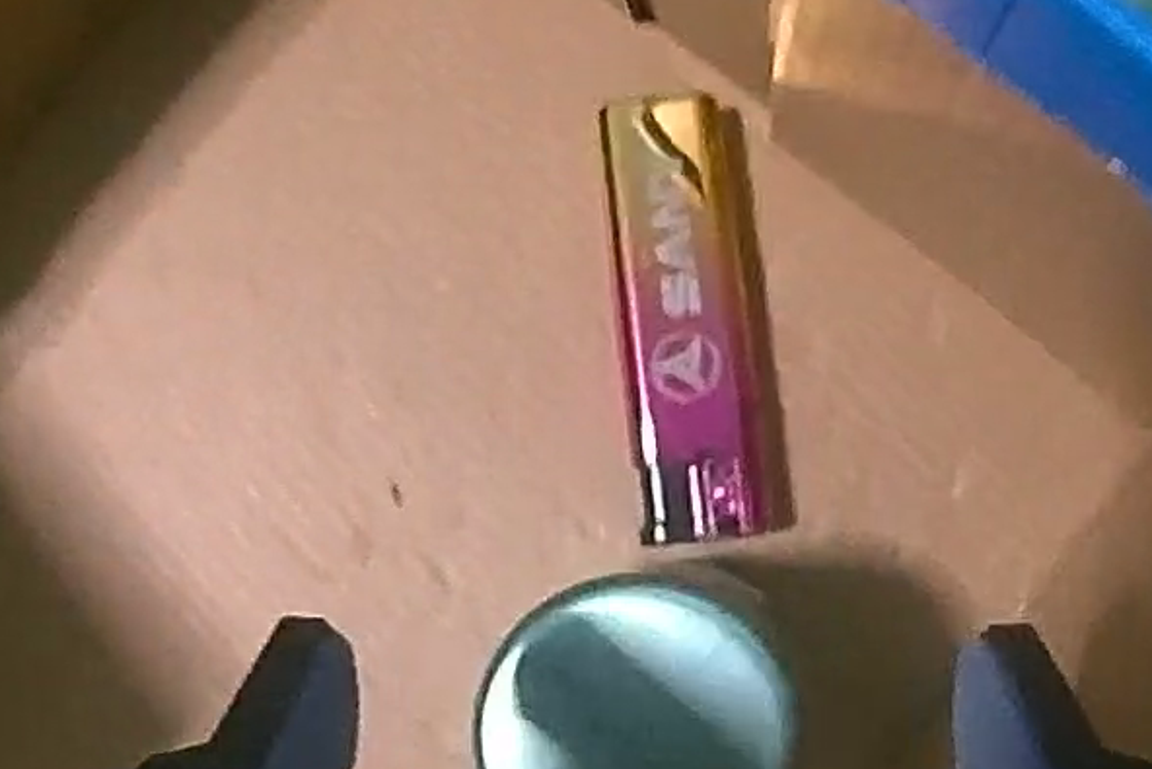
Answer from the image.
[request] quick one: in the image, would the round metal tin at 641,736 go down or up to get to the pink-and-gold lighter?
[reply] Up.
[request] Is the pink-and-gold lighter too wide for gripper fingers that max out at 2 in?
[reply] No.
